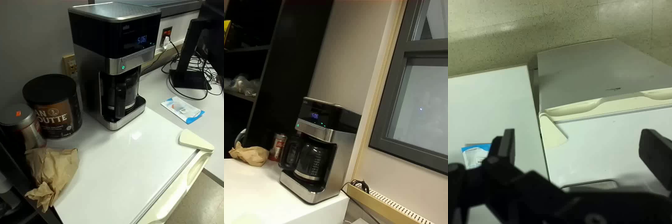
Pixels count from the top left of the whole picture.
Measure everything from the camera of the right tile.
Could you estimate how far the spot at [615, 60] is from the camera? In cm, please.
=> Around 99.9 cm.
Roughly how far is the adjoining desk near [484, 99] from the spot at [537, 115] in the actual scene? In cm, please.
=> Around 19.9 cm.
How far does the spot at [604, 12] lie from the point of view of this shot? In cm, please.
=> Around 144.5 cm.
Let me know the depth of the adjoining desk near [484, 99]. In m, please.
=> Around 0.796 m.
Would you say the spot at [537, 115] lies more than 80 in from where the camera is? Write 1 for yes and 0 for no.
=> 0
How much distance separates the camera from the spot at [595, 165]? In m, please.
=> Around 0.760 m.
